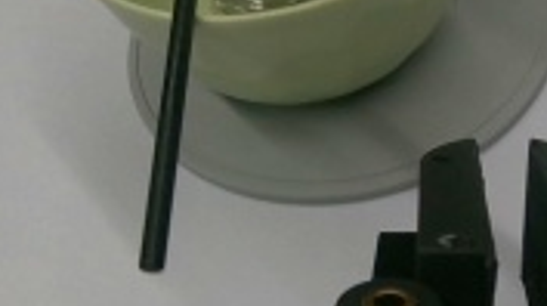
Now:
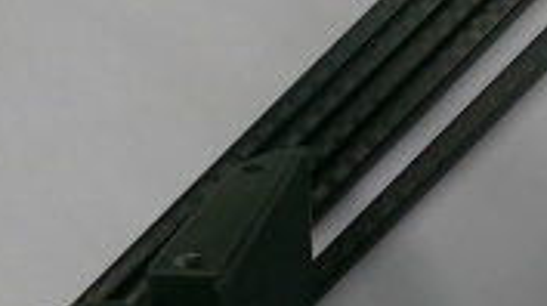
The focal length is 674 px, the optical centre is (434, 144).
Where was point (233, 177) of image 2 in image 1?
on the gripper
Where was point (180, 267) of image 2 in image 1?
on the gripper
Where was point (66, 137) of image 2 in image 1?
out of view
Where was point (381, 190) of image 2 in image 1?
out of view
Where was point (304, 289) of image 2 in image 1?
on the gripper
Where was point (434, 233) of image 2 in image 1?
out of view
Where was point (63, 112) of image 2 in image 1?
out of view
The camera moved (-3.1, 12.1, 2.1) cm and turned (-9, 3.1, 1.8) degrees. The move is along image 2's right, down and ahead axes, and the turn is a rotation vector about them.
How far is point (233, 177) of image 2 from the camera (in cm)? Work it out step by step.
In image 1: it moves with the camera, so can't triangulate
Estimated depth: about 8.6 cm
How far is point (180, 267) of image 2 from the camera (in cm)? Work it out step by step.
In image 1: it moves with the camera, so can't triangulate
Estimated depth: about 6.5 cm
